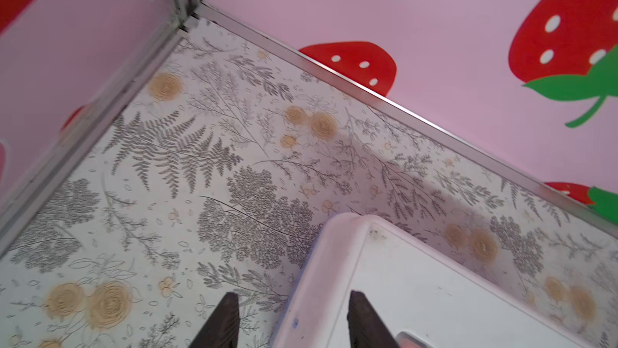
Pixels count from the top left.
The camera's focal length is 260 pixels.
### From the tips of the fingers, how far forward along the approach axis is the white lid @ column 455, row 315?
about 5.5 centimetres

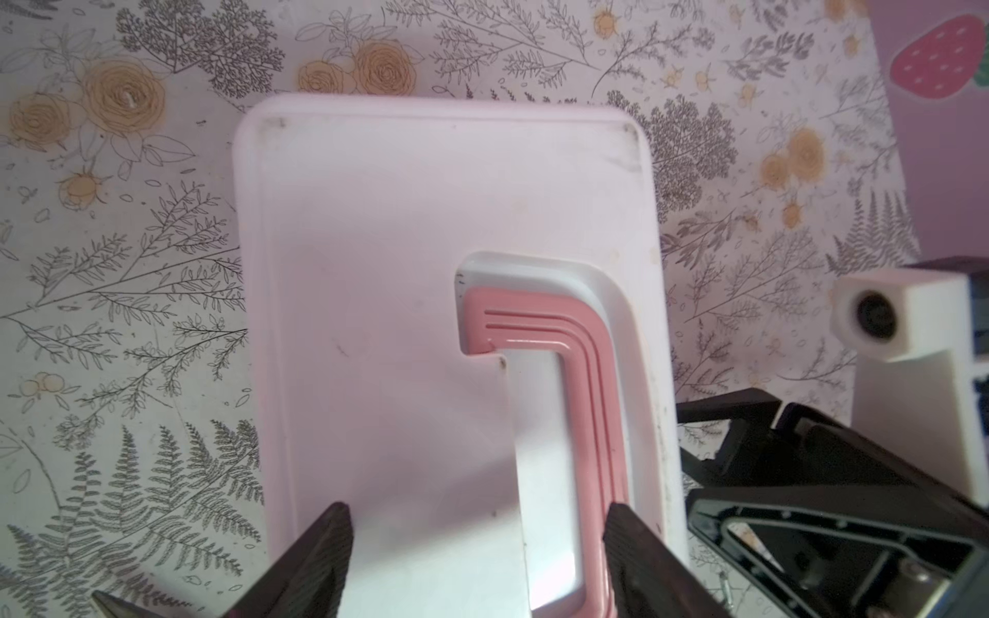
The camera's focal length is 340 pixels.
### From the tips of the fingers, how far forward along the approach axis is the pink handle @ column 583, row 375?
about 4.0 centimetres

